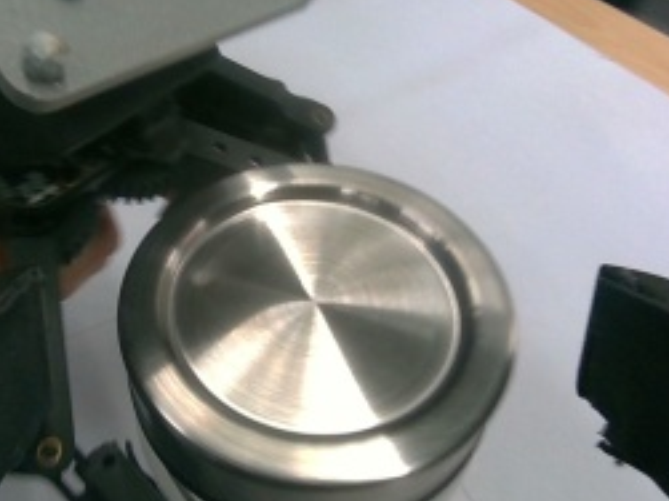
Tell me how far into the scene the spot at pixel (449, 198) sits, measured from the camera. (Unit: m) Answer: 0.362 m
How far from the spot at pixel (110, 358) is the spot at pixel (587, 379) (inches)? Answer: 9.2 in
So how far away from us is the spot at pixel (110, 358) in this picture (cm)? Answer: 27.9 cm
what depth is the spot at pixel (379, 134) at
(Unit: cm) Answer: 39.7 cm
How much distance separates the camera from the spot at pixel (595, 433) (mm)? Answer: 274 mm
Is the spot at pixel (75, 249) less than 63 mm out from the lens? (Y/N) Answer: N
